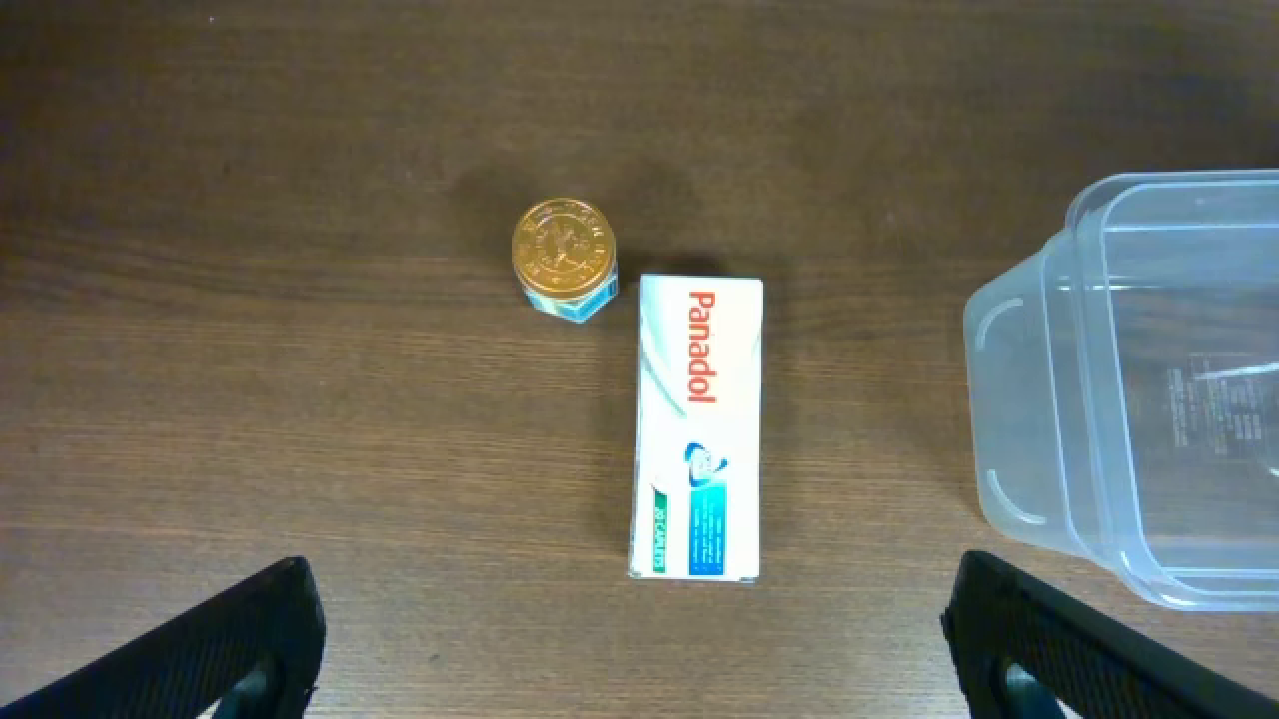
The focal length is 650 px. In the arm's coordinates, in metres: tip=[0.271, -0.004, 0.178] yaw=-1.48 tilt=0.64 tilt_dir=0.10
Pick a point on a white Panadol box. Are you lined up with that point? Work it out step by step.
White Panadol box: pixel (694, 518)
Spot straight below the gripper: (639, 525)
Gap right in the image ≈ 0.020 m
Gap up in the image ≈ 0.003 m
Image right, in the arm's axes = (cos(yaw), sin(yaw)) = (cos(-1.48), sin(-1.48)) = (0.091, -0.996)
Image up, in the arm's axes = (-sin(yaw), cos(yaw)) = (0.996, 0.091)
Move = gap right · image right + gap up · image up = 0.020 · (0.091, -0.996) + 0.003 · (0.996, 0.091) = (0.005, -0.020) m
Goal = tip + move = (0.271, -0.004) + (0.005, -0.020) = (0.276, -0.024) m
Distance to move = √(0.005² + (-0.020)²) = 0.021 m
Lined up (within 0.02 m)? 0.021 ≥ 0.02, so no
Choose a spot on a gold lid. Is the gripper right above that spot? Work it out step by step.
Gold lid: pixel (562, 242)
Spot straight below the gripper: (639, 525)
Gap right in the image ≈ -0.031 m
Gap up in the image ≈ 0.106 m
Image right, in the arm's axes = (cos(yaw), sin(yaw)) = (cos(-1.48), sin(-1.48)) = (0.091, -0.996)
Image up, in the arm's axes = (-sin(yaw), cos(yaw)) = (0.996, 0.091)
Move = gap right · image right + gap up · image up = -0.031 · (0.091, -0.996) + 0.106 · (0.996, 0.091) = (0.103, 0.041) m
Goal = tip + move = (0.271, -0.004) + (0.103, 0.041) = (0.374, 0.037) m
Distance to move = √(0.103² + 0.041²) = 0.111 m
Lined up (within 0.02 m)? 0.111 ≥ 0.02, so no
